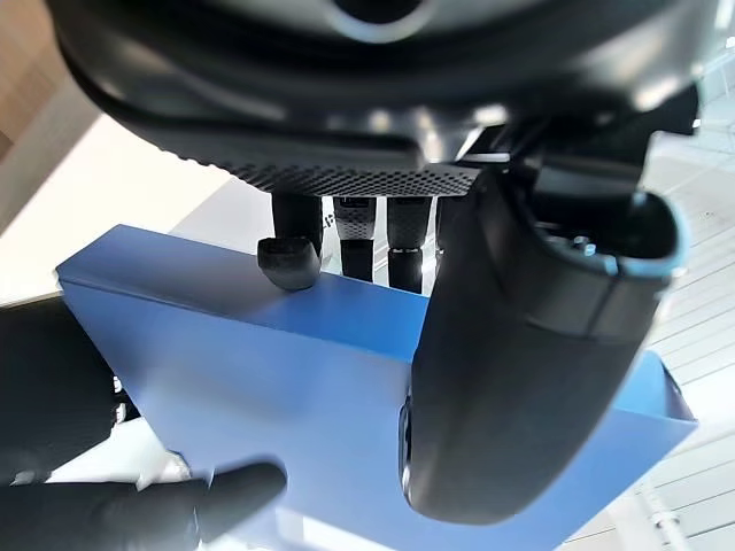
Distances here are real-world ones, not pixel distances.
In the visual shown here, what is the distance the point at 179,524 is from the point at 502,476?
11.2 cm

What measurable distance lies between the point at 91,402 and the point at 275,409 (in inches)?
3.23

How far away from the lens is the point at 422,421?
3.07 inches

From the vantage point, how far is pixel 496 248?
51mm

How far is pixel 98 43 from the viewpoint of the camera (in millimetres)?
42

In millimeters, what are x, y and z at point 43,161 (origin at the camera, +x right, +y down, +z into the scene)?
(-162, -62, 163)

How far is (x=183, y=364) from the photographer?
139 millimetres

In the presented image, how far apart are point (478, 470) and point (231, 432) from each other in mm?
136

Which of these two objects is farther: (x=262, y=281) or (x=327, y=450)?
(x=327, y=450)

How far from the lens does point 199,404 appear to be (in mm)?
156

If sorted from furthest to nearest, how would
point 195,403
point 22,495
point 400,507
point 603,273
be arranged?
point 400,507
point 195,403
point 22,495
point 603,273

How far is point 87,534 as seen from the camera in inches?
4.02

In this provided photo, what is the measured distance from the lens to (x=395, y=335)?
0.388ft

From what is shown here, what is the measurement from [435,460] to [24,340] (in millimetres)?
149

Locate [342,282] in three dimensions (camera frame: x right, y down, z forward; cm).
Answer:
(-1.5, -0.3, 12.8)

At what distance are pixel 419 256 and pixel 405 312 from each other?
3.3 cm

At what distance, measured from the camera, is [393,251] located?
147 mm

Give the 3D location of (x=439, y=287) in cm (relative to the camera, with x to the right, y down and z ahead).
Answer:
(1.1, -0.1, 6.7)

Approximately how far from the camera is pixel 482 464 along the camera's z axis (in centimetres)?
7.2

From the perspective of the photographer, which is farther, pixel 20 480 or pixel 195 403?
pixel 195 403

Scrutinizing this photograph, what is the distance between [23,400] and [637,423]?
21.8 cm

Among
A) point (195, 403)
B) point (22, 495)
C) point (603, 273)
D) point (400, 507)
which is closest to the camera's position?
point (603, 273)

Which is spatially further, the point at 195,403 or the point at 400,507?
the point at 400,507
